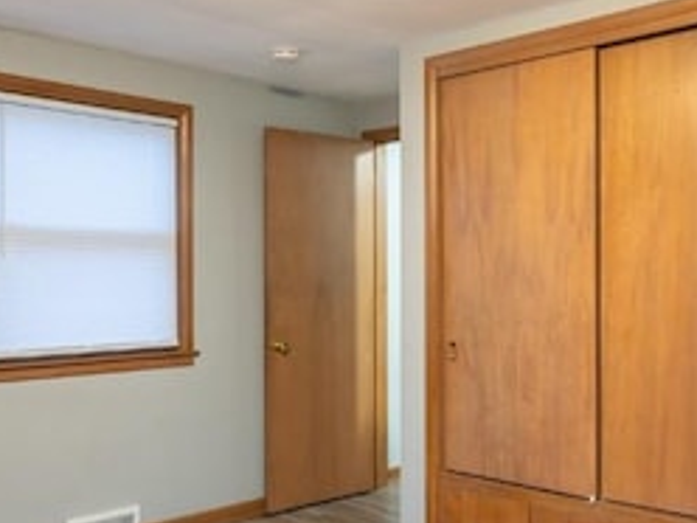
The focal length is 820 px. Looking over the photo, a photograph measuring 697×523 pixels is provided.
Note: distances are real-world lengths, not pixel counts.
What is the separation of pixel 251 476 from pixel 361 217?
1.61 metres

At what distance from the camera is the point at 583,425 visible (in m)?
2.98

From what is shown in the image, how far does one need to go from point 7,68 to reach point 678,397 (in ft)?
10.0

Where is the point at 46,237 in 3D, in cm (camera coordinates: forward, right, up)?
(389, -130, 10)

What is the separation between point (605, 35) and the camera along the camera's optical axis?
2.92 m

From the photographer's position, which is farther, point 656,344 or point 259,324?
point 259,324

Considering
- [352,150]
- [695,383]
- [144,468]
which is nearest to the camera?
[695,383]

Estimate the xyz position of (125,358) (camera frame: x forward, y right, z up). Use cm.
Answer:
(406, -102, -47)

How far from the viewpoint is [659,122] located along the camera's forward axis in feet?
9.07

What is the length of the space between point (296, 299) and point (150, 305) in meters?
0.80

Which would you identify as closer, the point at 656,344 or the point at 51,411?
the point at 656,344

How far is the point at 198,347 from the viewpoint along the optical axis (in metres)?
4.31

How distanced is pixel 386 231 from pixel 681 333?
265 centimetres

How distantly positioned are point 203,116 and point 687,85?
8.26 feet

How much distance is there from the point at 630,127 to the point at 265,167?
87.9 inches

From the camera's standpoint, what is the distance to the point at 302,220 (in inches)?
183

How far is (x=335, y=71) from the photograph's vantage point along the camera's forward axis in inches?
168

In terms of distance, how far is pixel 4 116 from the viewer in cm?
378

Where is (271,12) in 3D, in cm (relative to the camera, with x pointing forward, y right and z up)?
(333, -28, 97)

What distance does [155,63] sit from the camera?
420cm

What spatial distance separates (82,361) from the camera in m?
3.92

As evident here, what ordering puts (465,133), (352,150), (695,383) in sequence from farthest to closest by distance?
(352,150) > (465,133) > (695,383)
